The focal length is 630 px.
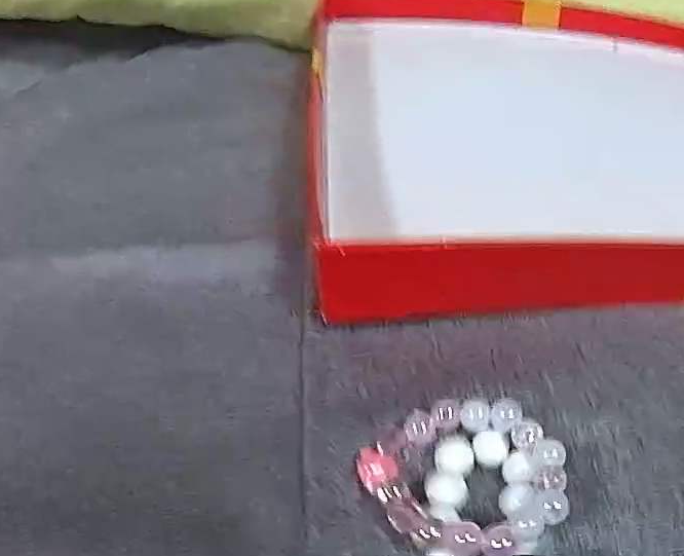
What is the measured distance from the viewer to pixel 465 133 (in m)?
0.281

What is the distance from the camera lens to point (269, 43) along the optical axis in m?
0.391

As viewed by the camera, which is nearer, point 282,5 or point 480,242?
point 480,242

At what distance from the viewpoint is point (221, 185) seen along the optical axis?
10.36 inches

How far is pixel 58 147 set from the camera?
0.978 feet

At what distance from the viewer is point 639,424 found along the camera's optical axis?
15.9 cm

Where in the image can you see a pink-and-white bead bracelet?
(471, 475)

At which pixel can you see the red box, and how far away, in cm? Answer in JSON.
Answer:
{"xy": [627, 283], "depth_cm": 18.7}

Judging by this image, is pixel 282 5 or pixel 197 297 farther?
pixel 282 5

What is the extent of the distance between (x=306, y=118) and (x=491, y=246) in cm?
16.3

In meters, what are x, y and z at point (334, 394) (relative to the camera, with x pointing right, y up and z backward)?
(-0.002, -0.032, -0.175)

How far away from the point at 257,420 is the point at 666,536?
113 mm

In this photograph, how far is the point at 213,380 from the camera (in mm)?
181

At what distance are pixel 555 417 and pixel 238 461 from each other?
0.285ft

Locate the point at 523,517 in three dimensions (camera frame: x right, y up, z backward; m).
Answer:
(0.042, -0.056, -0.135)

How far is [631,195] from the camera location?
243 mm

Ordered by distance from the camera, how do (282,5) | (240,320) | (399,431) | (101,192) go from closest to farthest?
(399,431), (240,320), (101,192), (282,5)

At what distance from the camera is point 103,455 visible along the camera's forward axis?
0.529 feet

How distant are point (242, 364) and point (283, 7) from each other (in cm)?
26.6
